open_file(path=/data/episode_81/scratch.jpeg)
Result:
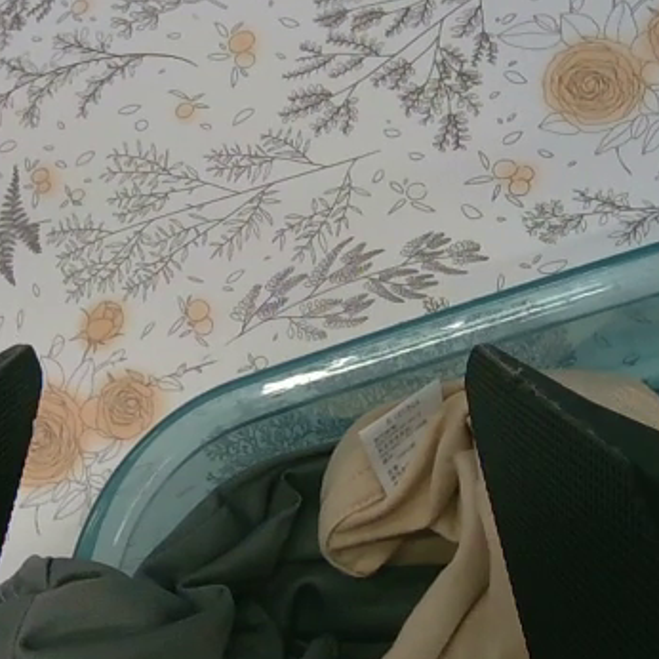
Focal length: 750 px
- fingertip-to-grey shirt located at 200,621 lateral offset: left by 1.4 centimeters
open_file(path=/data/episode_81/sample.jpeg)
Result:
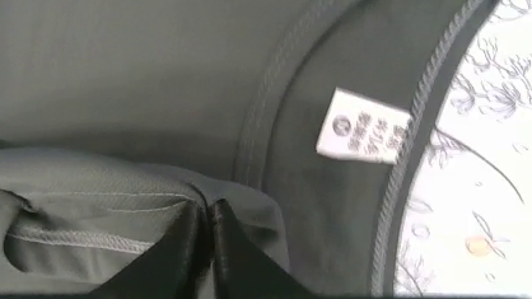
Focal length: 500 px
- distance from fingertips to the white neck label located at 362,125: 8.5 centimeters
